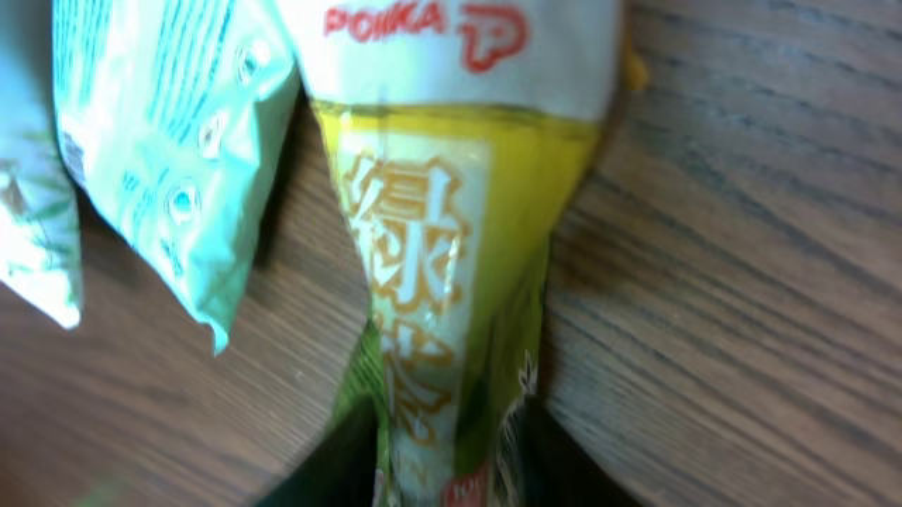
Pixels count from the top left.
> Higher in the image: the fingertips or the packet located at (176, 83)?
the packet located at (176, 83)
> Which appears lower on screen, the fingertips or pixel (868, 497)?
pixel (868, 497)
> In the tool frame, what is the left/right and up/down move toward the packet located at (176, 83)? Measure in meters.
left: 0.063 meters, then up: 0.063 meters
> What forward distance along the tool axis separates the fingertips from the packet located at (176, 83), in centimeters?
4.0 centimeters
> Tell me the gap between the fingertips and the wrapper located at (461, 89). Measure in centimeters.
6.6 centimeters
